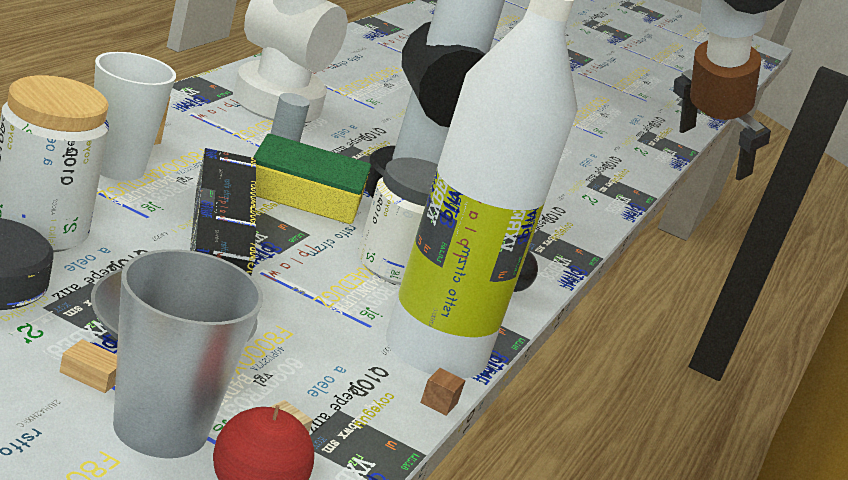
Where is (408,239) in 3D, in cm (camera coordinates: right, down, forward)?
(-1.3, 0.0, 111.2)

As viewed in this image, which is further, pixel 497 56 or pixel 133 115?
pixel 133 115

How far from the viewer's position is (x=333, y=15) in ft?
4.483

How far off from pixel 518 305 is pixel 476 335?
0.541 ft

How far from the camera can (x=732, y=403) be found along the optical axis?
2736 millimetres

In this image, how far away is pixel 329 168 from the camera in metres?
1.224

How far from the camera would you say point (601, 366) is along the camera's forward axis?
2.720 meters

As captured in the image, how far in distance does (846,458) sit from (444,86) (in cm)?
49.2

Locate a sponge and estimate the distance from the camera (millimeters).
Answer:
(310, 178), 1200 millimeters

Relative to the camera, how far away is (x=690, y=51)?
216.5 centimetres

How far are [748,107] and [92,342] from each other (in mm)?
703

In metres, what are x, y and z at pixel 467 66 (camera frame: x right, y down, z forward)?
(0.041, -0.164, 1.207)

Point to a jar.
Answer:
(52, 156)

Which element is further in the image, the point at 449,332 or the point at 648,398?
the point at 648,398

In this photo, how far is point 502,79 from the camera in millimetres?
926

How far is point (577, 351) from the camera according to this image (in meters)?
2.749

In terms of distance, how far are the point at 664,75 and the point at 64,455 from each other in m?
1.378

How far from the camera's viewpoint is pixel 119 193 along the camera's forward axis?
3.756 ft

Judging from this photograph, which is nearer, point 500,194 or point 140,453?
point 140,453
